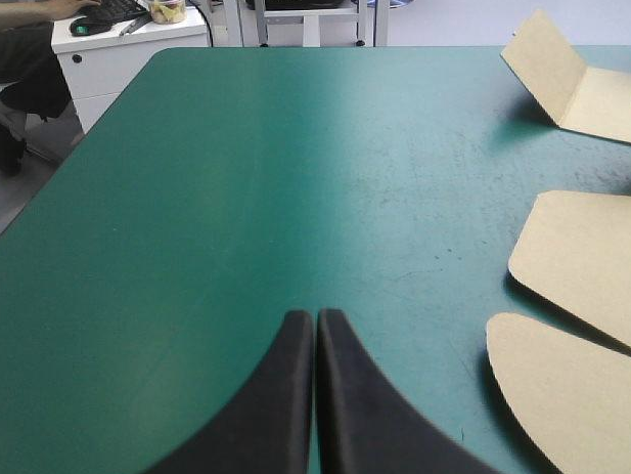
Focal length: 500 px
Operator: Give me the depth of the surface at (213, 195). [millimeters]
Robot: About 478 mm.
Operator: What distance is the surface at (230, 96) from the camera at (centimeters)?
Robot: About 64.1 cm.
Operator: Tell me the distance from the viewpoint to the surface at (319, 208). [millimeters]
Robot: About 456 mm.
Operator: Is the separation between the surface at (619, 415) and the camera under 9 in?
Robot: No.
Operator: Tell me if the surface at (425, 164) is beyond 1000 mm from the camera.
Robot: No.
